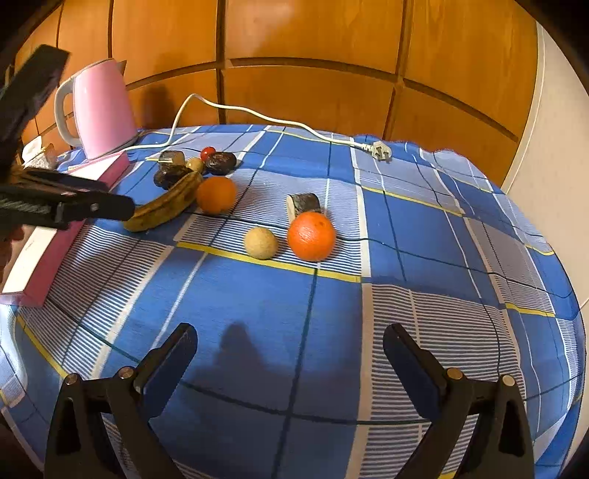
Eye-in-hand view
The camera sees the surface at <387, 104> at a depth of 36.8 cm.
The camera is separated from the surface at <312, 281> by 17.2 cm.
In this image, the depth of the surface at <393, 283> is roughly 17.4 cm.
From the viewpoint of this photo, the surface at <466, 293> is 16.9 cm away.
